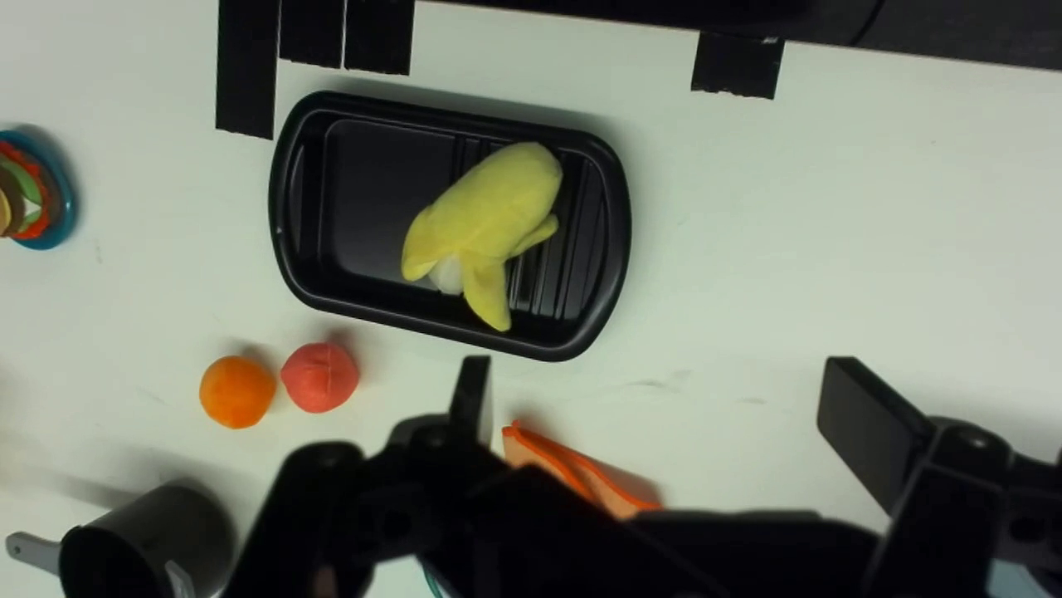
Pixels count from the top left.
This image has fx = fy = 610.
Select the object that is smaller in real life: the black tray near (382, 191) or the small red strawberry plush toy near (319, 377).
the small red strawberry plush toy

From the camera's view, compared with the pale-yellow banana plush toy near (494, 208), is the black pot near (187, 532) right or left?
left

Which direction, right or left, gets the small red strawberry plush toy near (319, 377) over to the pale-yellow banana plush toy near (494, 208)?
right

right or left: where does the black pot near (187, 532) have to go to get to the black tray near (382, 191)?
right

